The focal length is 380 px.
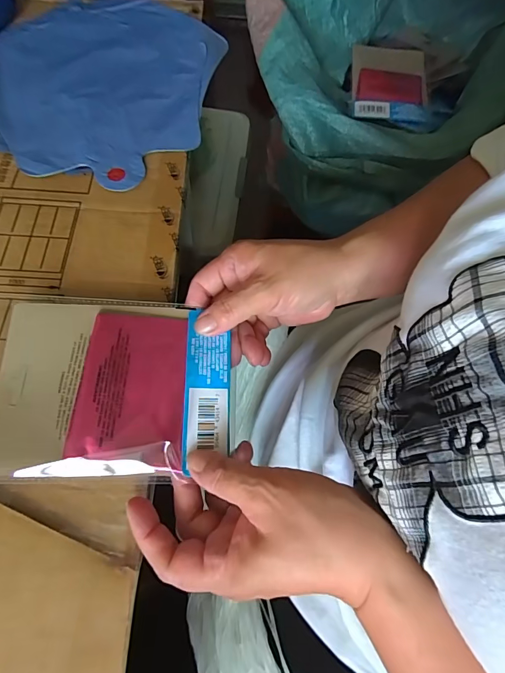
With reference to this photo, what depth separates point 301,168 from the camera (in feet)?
1.807

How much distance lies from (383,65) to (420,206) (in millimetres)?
470

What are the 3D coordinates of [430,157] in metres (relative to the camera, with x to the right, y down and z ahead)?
(0.231, -0.234, 0.489)

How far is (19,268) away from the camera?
0.957 feet

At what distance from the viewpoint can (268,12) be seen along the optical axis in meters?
0.526

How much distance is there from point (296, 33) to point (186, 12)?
0.180 meters

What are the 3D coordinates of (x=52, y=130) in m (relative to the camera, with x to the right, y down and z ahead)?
(-0.186, -0.191, 0.344)

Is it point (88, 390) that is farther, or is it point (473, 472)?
point (88, 390)

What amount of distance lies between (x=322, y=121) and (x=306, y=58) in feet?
0.361

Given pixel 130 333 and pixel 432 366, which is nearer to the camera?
pixel 432 366

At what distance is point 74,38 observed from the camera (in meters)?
0.408

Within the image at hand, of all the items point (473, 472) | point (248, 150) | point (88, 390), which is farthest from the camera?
point (248, 150)

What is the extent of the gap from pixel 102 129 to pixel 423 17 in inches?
25.85

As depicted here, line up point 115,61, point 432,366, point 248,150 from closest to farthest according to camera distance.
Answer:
point 432,366 < point 115,61 < point 248,150

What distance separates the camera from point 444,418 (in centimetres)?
16.9

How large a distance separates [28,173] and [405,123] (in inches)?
20.09

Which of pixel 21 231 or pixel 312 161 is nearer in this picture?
pixel 21 231

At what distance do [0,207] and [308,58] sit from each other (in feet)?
1.539

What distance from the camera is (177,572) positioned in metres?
0.207

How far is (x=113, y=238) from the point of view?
0.311 metres

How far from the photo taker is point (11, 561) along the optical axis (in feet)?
0.722

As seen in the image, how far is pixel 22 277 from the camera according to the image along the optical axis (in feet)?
0.949

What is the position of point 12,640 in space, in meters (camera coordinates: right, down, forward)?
(-0.124, 0.157, 0.207)
